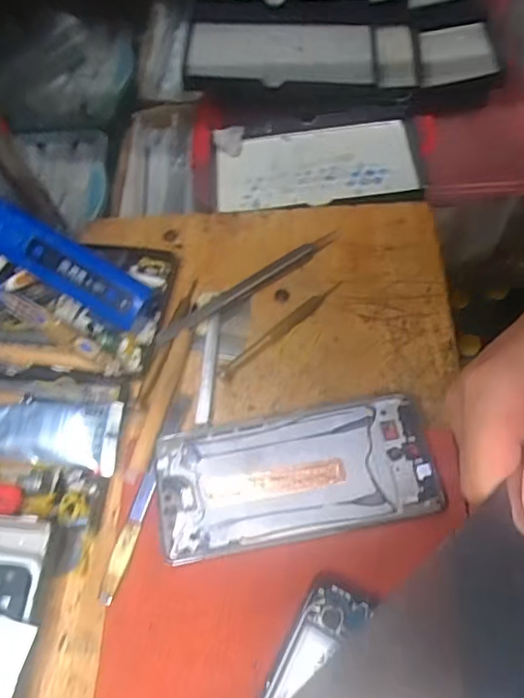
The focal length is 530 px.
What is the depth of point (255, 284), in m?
0.372
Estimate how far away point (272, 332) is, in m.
0.363
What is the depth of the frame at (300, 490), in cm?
31.5
